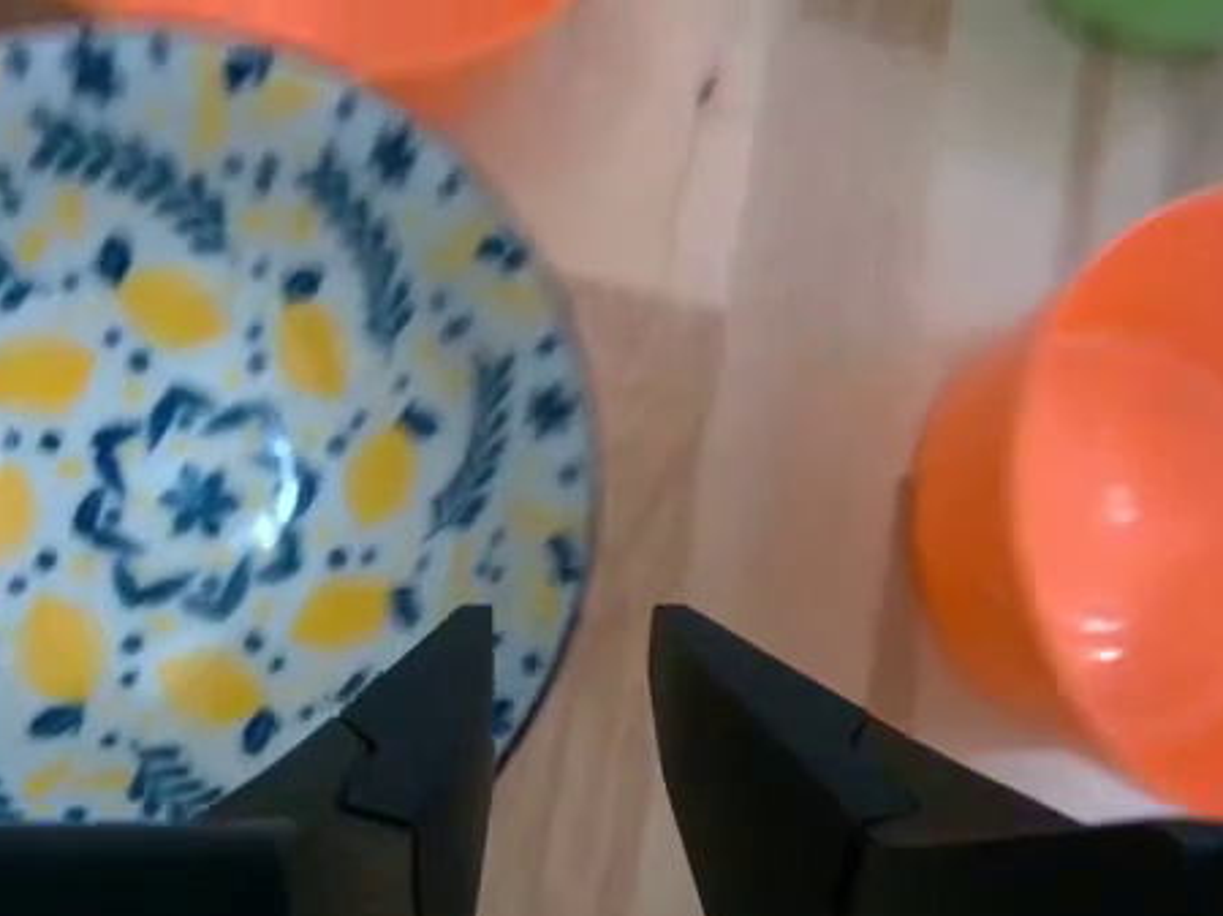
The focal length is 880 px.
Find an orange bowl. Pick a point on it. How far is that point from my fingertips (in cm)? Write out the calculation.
Where the fingertips would meet: at (579, 652), depth ≈ 11.0 cm
Orange bowl: at (1140, 460), depth ≈ 19.5 cm
Ahead = object depth - fingertip depth = 19.5 - 11.0 = 8.5 cm
Right of the fingertips ≈ 13.4 cm
Down from the fingertips ≈ -2.8 cm
Total distance = sqrt(ahead^2 + right^2 + down^2) = sqrt(8.5^2 + 13.4^2 + (-2.8)^2) = 16.1 cm
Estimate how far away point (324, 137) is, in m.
0.128
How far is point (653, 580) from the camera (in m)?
0.182
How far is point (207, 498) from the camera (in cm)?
15.8
